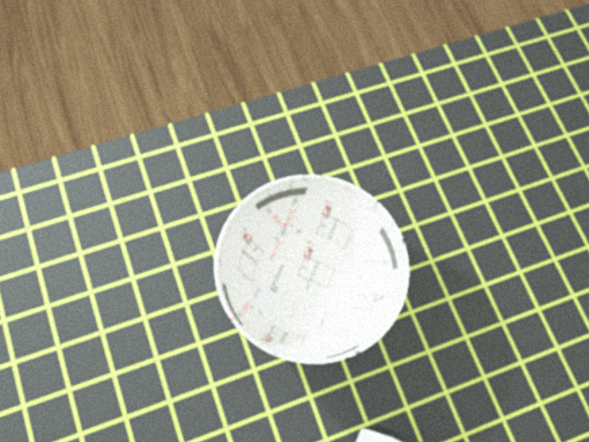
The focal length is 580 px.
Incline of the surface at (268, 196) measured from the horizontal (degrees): 76 degrees
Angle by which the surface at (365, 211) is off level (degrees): 73 degrees
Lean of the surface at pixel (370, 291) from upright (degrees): 34 degrees
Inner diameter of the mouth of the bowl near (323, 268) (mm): 122 mm
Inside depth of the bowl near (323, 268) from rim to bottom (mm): 51 mm
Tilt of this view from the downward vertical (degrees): 20 degrees
